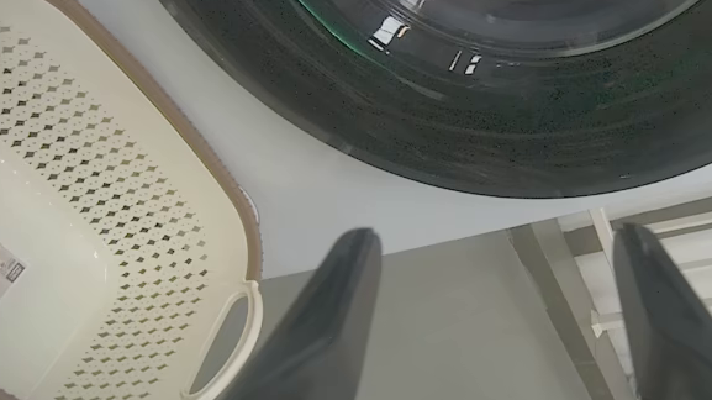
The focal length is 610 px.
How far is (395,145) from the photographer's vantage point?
410 mm

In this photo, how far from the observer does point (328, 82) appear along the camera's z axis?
40.0 cm

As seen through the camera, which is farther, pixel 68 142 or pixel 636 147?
pixel 68 142

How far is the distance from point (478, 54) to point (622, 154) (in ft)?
0.386

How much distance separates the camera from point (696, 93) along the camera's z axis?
330mm

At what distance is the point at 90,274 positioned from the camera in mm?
564

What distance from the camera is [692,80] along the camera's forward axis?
1.078ft

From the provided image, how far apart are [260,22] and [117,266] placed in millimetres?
285

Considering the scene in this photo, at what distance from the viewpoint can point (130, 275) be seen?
0.571 m

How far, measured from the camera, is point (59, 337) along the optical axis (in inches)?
20.87

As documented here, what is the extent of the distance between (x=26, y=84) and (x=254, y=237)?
199 millimetres

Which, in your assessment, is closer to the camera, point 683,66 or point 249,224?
point 683,66

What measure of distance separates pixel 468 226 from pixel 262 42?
0.232 metres

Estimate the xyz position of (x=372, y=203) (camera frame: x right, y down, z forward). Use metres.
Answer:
(0.016, 0.003, 0.525)

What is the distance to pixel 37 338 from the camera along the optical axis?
0.515 metres

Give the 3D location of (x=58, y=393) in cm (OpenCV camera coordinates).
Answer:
(-21.1, 14.0, 50.2)

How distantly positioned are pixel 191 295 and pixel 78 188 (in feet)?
0.426

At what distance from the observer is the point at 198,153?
0.512 meters

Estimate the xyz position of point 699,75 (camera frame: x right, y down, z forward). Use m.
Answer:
(0.207, -0.074, 0.325)

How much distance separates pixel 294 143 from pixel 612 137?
0.252m
